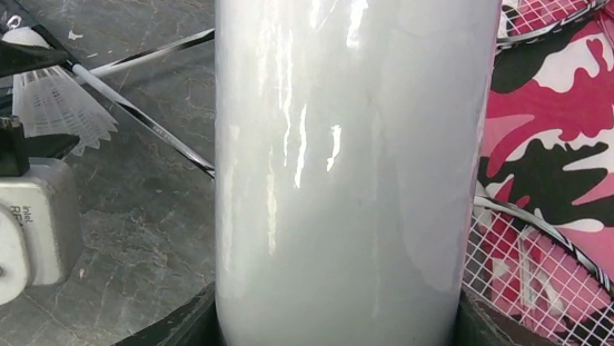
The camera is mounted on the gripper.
If the camera rolled a full turn around its lens axis, which side of the image would the white shuttlecock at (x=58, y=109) be on, right or left?
=> left
Camera's view: is leftward or rightward the way to push the white shuttlecock so it ends up touching the long white tube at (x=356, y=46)?
=> rightward
If both were the same real size, which would look smaller in the photo: the long white tube or the white shuttlecock?
=> the white shuttlecock
